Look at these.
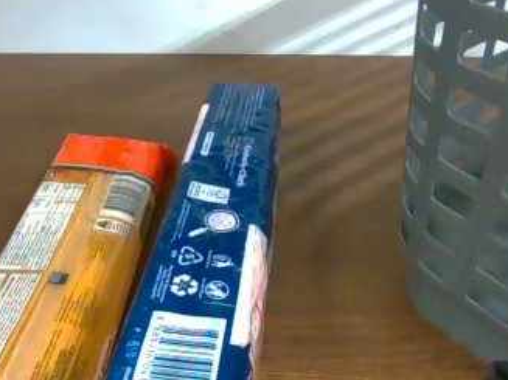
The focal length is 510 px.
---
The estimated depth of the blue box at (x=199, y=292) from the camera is 21.7 cm.
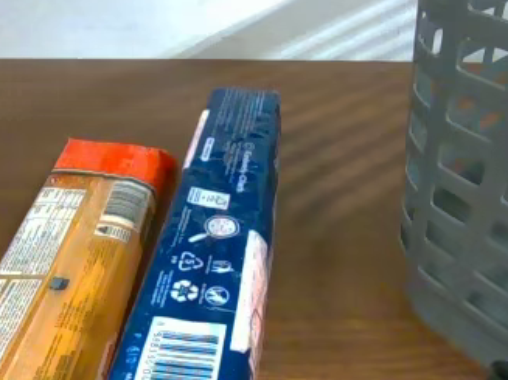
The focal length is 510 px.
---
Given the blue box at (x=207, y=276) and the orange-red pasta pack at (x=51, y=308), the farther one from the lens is the orange-red pasta pack.
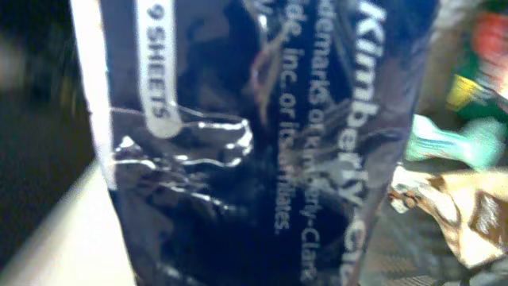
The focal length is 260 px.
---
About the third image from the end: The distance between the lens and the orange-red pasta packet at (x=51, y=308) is 25.8 cm.
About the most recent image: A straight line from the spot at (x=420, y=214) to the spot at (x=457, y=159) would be 11.5 cm long.
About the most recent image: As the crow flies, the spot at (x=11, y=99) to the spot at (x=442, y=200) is 72.7 cm.
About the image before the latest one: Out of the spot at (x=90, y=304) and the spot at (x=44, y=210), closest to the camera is the spot at (x=90, y=304).
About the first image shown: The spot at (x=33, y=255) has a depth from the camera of 28.7 cm.
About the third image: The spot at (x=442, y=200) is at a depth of 42.2 cm.
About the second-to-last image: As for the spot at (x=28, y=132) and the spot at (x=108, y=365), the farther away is the spot at (x=28, y=132).
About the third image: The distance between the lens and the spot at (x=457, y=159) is 43.5 cm.
